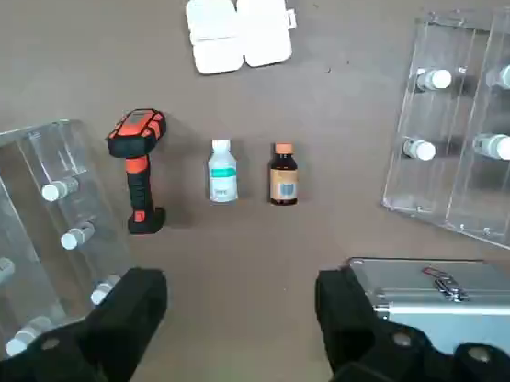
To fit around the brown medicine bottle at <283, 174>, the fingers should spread 4.6 centimeters.
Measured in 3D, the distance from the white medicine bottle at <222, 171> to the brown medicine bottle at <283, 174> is 9.6 centimeters.
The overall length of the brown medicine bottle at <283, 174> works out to 9.8 centimeters.
